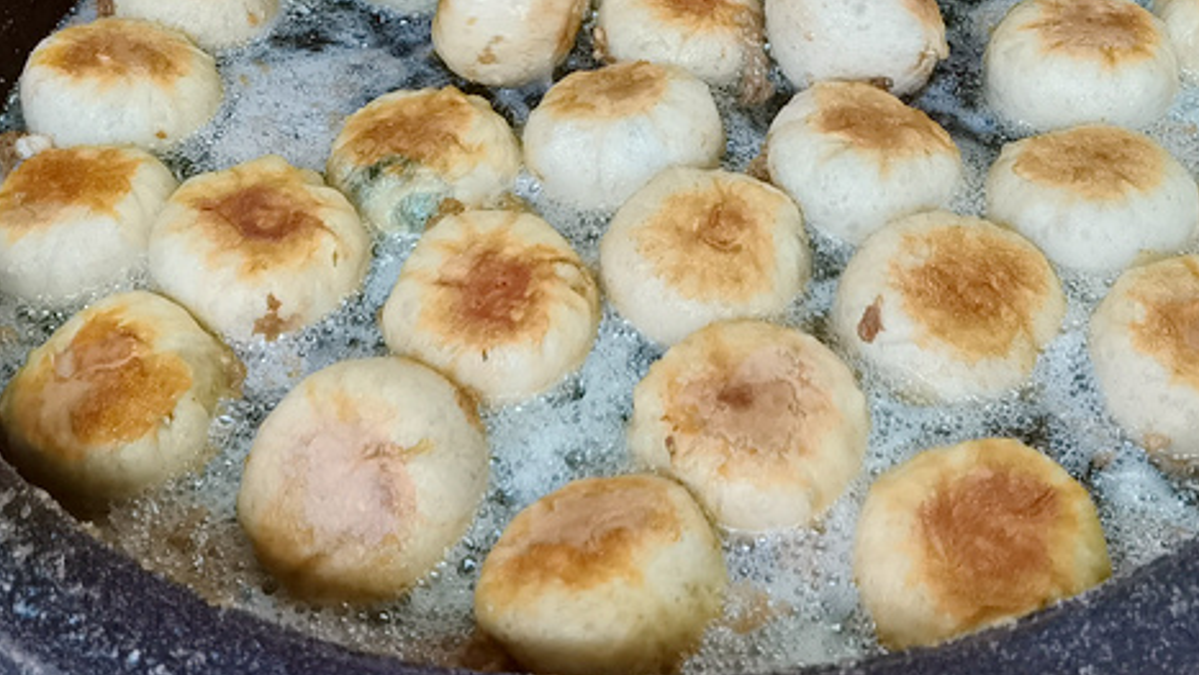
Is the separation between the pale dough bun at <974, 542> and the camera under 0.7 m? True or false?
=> True.
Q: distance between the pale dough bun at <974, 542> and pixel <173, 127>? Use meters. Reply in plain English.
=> The vector from the pale dough bun at <974, 542> to pixel <173, 127> has a length of 0.364 m.
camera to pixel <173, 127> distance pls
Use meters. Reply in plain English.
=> Seen from the camera, pixel <173, 127> lies at a depth of 0.756 m.
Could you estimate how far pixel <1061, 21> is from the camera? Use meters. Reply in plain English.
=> Along the camera's viewing axis, pixel <1061, 21> is 0.766 m out.
